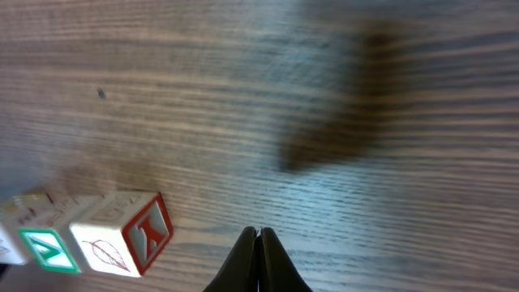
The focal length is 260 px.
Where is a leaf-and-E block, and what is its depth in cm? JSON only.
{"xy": [123, 230], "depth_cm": 11.5}
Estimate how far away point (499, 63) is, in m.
0.078
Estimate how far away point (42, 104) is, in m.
0.137
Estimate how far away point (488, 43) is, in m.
0.077
